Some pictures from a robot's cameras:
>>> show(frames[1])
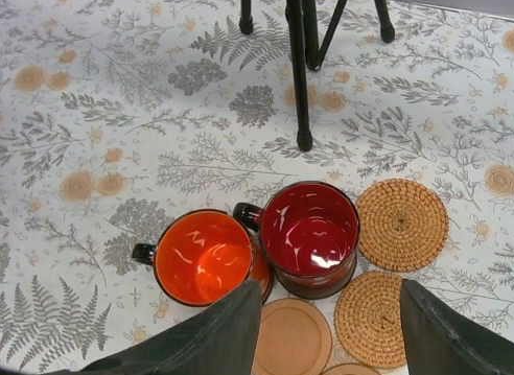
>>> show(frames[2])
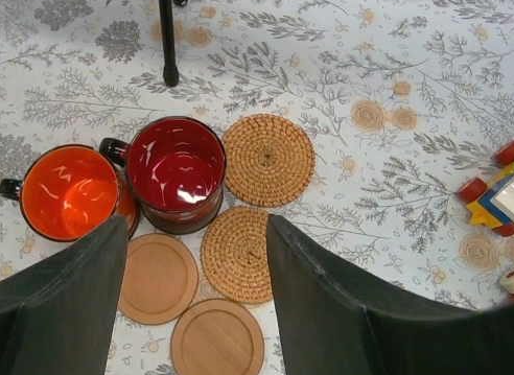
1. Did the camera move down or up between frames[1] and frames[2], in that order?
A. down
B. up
A.
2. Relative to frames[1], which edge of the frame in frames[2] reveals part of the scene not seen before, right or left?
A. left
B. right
B.
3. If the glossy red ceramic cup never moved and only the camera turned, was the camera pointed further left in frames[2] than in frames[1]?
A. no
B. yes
A.
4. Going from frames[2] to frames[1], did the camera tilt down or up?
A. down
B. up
B.
